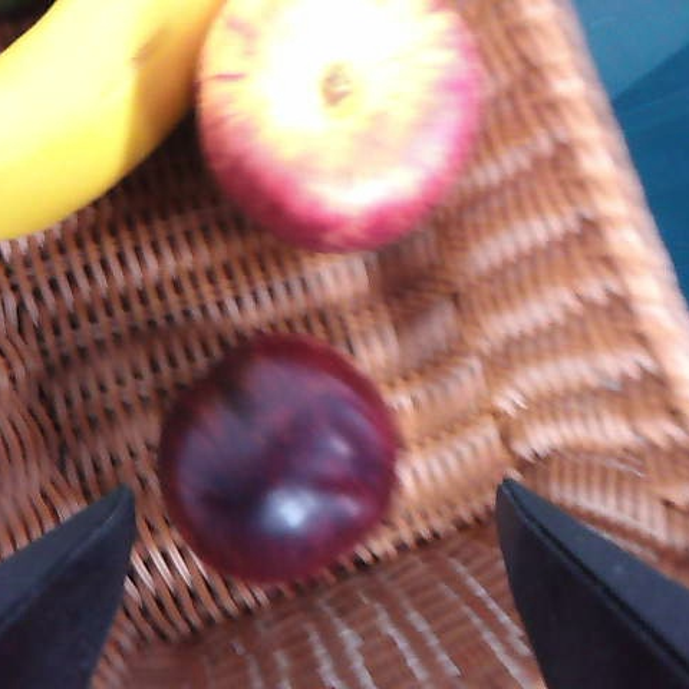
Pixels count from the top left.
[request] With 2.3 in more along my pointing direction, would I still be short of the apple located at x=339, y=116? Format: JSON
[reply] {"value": false}
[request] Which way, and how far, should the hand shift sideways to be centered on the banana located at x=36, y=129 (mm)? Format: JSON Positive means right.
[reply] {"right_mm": -64}
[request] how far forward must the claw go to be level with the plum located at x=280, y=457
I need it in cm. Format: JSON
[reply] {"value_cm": 1.5}
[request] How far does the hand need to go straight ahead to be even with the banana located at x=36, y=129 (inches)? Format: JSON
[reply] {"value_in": 1.9}
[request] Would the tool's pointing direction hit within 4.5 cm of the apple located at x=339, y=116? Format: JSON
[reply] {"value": false}
